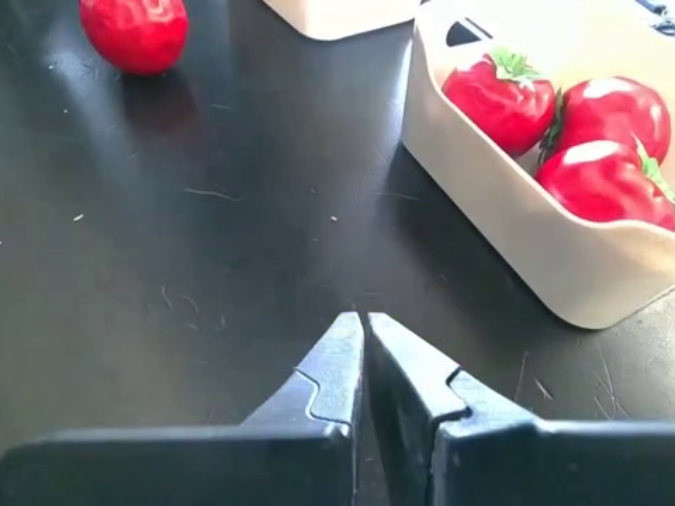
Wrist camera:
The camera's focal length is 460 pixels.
The range from the camera to point (311,180) is 281 mm.
Measured point to point, point (471,248) and point (329,271) are 85 mm apart.
In terms of distance to the camera, between point (297,96) and point (329,271) the larger belongs to point (297,96).
From point (311,180) to point (297,96) it is 87 mm.
